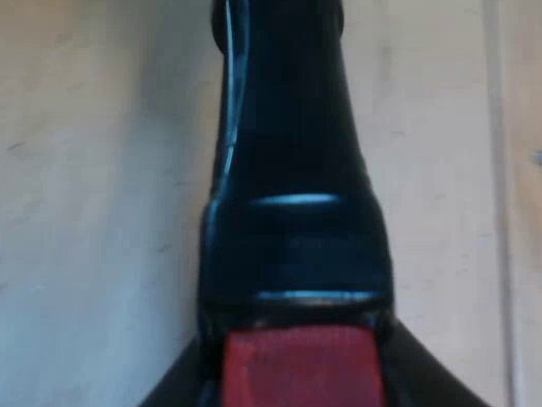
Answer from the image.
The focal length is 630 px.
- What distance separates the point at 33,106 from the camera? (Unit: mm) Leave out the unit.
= 242
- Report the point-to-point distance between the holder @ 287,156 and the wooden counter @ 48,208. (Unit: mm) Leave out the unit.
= 154
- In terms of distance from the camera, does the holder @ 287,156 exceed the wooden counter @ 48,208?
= no
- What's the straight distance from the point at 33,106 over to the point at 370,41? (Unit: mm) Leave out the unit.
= 141
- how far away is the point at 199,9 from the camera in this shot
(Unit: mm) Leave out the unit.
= 270
